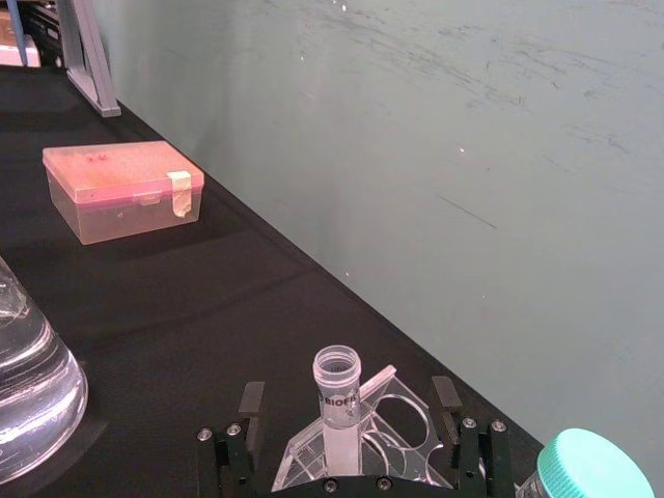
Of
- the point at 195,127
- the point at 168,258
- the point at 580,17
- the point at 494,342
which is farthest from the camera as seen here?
the point at 195,127

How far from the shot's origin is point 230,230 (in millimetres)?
423

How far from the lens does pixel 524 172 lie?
59.5 centimetres

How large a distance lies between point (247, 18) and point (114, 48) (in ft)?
2.362

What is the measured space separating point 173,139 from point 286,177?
0.515 m

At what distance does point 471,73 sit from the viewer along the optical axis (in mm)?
605

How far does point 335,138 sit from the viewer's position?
814 mm

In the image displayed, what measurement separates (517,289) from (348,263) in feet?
1.173

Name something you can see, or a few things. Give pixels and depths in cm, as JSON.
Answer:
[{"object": "test tube", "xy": [337, 387], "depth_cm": 15.2}]

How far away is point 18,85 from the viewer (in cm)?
58.1

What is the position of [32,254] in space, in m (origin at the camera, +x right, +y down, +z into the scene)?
(-0.241, 0.004, 0.328)

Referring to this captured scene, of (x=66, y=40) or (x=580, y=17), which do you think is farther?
(x=66, y=40)

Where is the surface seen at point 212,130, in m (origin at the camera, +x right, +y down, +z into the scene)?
(-0.317, -0.320, 1.091)

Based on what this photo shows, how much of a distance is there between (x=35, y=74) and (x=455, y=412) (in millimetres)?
776

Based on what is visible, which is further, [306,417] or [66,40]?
[66,40]

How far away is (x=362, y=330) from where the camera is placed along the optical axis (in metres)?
0.353

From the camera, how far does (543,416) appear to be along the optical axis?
0.691 m

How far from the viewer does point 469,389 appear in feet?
1.094
